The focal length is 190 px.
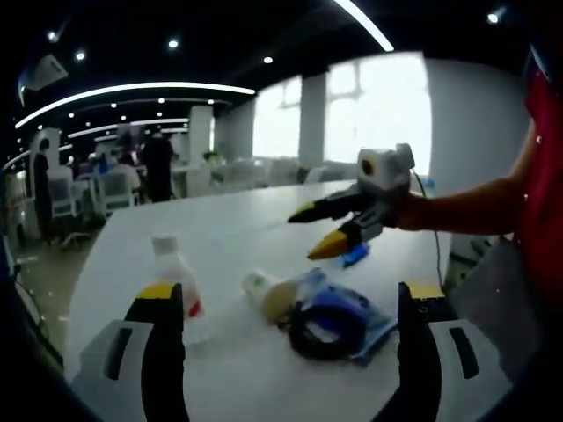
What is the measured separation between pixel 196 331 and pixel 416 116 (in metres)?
2.76

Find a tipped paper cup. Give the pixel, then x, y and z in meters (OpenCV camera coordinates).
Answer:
(268, 294), at (-0.031, 0.135, 0.260)

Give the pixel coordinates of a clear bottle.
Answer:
(176, 268)

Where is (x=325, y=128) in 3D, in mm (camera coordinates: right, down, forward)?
(612, -1322, 2969)

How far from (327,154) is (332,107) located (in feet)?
2.71

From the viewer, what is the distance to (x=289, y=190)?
1.32m

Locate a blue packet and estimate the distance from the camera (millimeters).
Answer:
(345, 297), 316 millimeters

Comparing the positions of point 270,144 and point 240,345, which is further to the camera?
point 270,144

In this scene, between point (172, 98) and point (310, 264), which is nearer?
point (310, 264)

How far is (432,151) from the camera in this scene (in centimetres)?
174.3

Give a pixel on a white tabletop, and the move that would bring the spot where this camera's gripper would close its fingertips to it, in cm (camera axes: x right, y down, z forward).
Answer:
[264, 229], offset (-8.4, 2.9, 52.1)

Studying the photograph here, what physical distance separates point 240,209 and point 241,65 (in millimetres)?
3788

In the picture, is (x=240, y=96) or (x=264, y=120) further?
(x=240, y=96)

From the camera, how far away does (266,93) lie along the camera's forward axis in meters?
3.98

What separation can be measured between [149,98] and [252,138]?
316.5 cm

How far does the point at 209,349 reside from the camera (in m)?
0.19

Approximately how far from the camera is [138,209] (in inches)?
29.64

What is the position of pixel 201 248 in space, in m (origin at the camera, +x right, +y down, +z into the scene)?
(-0.249, 0.120, 0.483)

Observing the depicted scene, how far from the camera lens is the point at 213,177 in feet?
9.78

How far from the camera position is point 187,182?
2781mm

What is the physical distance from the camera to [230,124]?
217.71 inches
